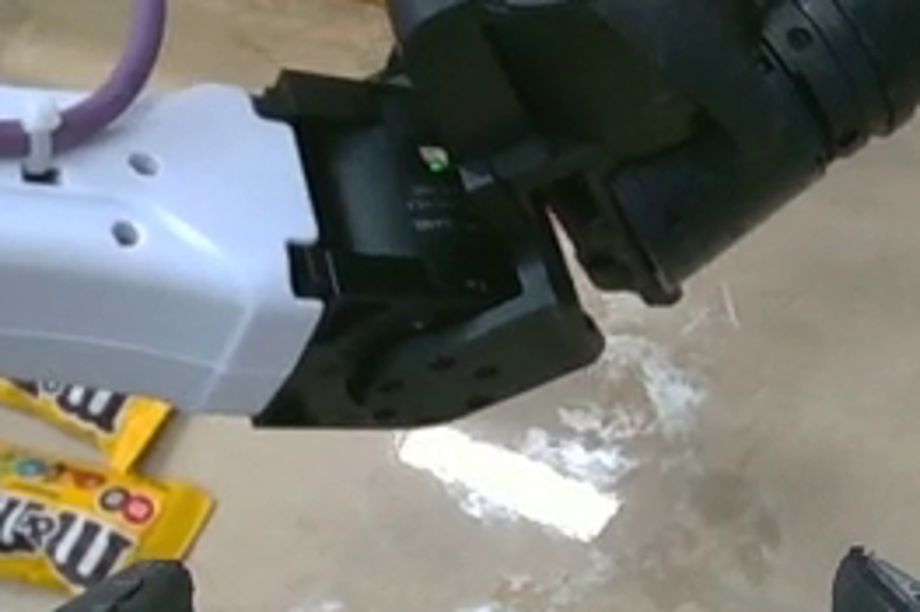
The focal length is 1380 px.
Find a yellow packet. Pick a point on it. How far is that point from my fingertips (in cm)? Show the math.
Where the fingertips would meet: pixel (504, 579), depth ~ 14.9 cm
Yellow packet: pixel (5, 512), depth ~ 52.9 cm
Ahead = object depth - fingertip depth = 52.9 - 14.9 = 38.0 cm
Right of the fingertips ~ -19.6 cm
Down from the fingertips ~ 2.0 cm
Straight-line distance = sqrt(ahead**2 + right**2 + down**2) = sqrt(38.0**2 + (-19.6)**2 + 2.0**2) = 42.8 cm
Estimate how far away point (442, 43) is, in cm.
25.6
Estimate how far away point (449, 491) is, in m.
0.499
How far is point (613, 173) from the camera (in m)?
0.299
